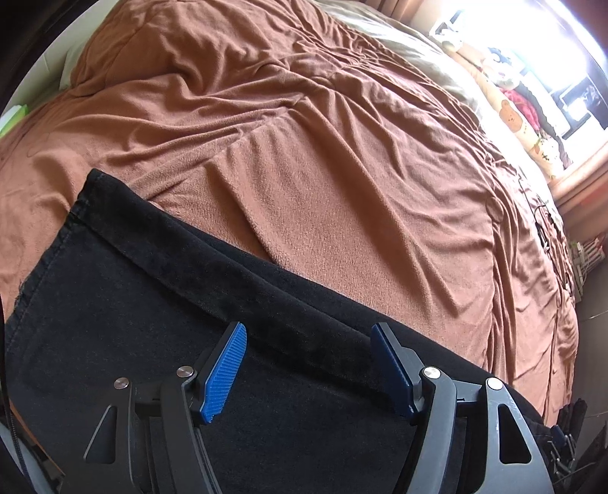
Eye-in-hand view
Can you tell how far point (362, 169) is from the camera?

That's 9.1 in.

Distance of point (442, 152) from the lens?

Roughly 12.6 in.

From the camera, how far is point (312, 438)?

Depth: 5.3 in.

